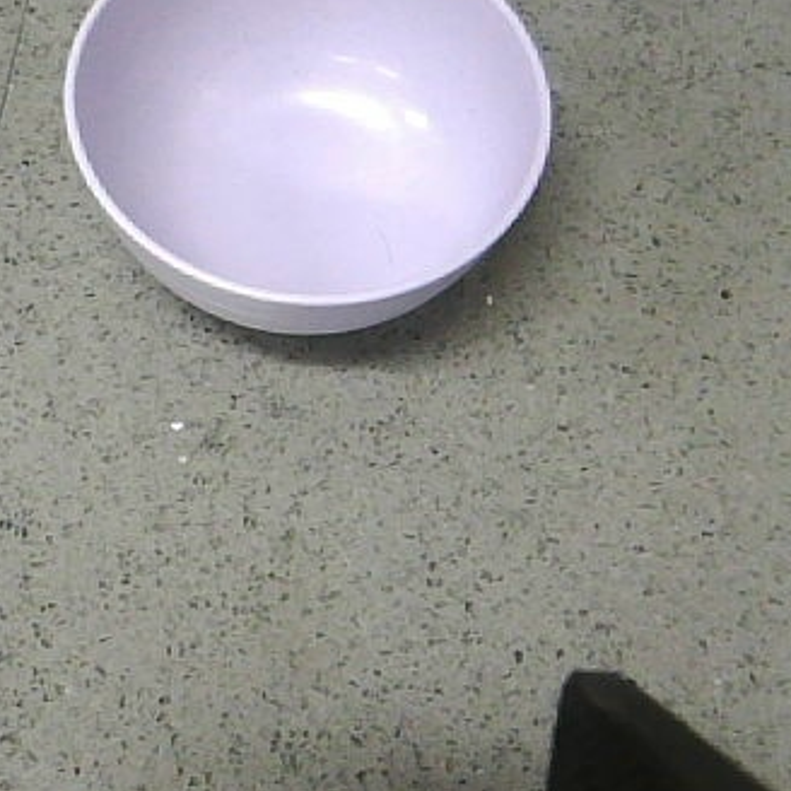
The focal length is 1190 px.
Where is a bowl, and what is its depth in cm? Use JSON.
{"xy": [307, 107], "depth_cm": 38.1}
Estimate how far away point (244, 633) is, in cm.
32.7
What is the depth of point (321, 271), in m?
0.364
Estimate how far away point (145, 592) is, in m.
0.330
